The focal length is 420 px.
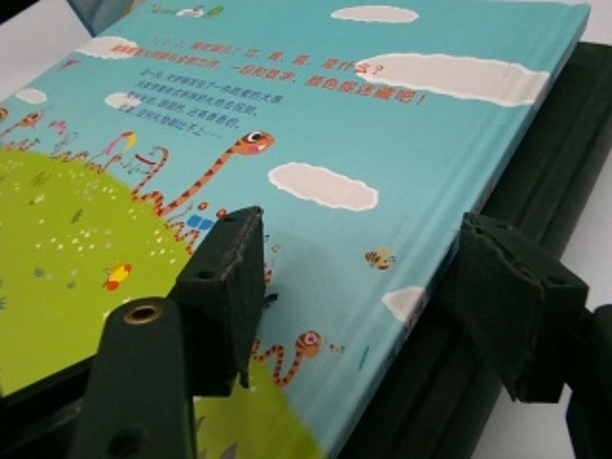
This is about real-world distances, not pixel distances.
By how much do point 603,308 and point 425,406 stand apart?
0.182 ft

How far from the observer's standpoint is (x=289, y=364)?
0.091 m

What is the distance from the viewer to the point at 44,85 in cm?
23.4

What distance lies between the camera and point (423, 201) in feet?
0.363

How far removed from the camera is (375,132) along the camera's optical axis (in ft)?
0.469

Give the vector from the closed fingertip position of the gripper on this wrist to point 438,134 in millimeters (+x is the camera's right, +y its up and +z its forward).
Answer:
(28, 37, 19)

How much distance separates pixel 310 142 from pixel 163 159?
62 mm

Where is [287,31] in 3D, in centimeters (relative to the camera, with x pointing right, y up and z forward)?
(-0.9, 9.7, 20.4)

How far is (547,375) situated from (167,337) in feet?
0.208

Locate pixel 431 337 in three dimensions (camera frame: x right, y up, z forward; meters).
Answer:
(0.032, -0.027, 0.103)

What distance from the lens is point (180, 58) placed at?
215mm

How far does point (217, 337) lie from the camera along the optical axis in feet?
0.236

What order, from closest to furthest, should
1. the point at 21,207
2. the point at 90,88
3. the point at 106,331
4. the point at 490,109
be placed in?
the point at 106,331
the point at 490,109
the point at 21,207
the point at 90,88

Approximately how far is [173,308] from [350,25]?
171 mm

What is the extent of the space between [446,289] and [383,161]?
0.046 meters

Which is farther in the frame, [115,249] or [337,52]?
[337,52]

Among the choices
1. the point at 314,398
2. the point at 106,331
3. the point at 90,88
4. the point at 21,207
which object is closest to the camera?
the point at 106,331

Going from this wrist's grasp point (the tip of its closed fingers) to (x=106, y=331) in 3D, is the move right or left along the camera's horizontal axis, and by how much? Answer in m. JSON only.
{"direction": "left", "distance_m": 0.044}

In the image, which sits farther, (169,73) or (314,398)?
(169,73)

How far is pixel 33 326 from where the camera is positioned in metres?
0.125

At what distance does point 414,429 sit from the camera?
0.103 metres

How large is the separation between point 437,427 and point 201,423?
5.8 cm

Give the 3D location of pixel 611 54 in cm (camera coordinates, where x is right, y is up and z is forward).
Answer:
(12.1, 7.0, 15.8)

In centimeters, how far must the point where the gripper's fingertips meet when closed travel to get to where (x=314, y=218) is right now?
1.7

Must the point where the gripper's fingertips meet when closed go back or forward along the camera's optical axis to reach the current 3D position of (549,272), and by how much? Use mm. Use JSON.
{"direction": "back", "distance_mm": 43}

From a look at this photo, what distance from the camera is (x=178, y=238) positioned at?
0.440 feet

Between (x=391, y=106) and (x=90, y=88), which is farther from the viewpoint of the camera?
(x=90, y=88)
